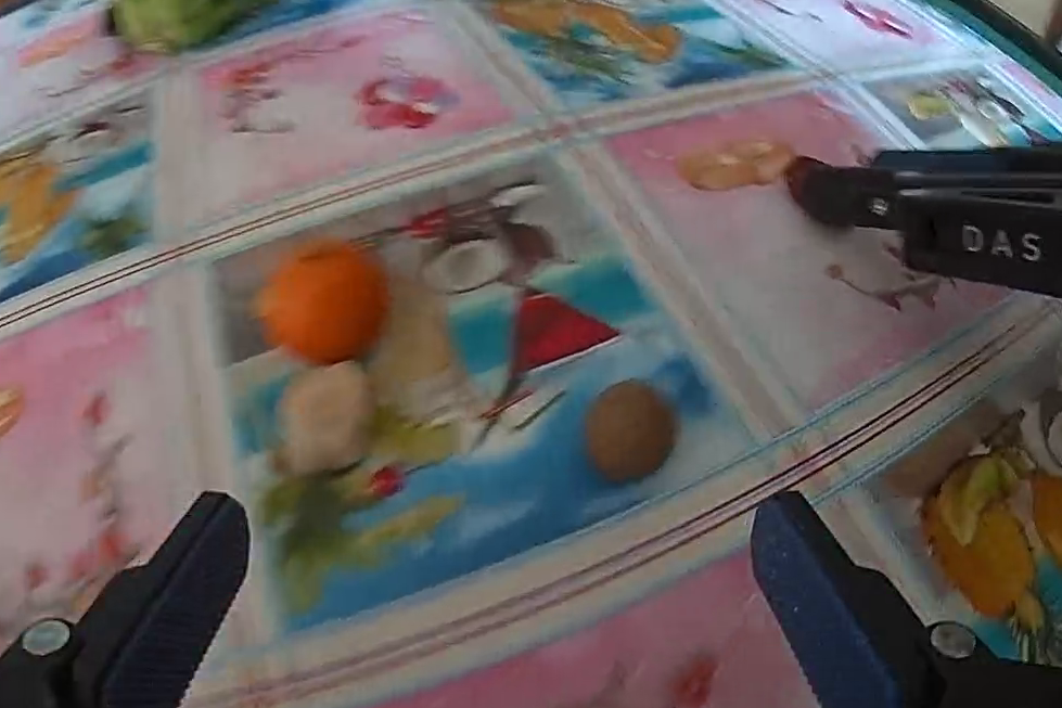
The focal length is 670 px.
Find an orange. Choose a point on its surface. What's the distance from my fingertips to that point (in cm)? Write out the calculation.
Where the fingertips would meet: pixel (496, 494), depth ≈ 13.1 cm
Orange: pixel (320, 307), depth ≈ 16.3 cm
Forward = object depth − fingertip depth = 16.3 − 13.1 = 3.2 cm
Right of the fingertips ≈ -4.4 cm
Down from the fingertips ≈ -3.8 cm
Straight-line distance = √(forward² + right² + down²) = √(3.2² + (-4.4)² + (-3.8)²) = 6.6 cm
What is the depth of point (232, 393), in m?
0.176
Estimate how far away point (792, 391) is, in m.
0.170
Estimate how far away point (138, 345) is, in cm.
18.8
